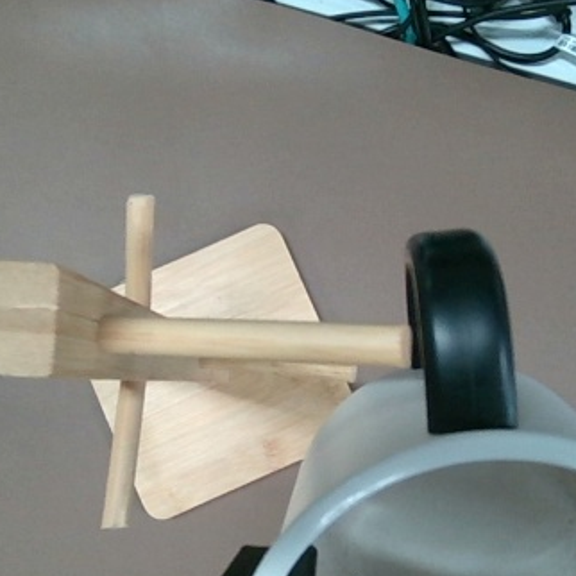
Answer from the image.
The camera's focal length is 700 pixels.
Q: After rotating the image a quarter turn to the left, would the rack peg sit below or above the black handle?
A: below
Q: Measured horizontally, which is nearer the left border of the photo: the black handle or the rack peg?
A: the rack peg
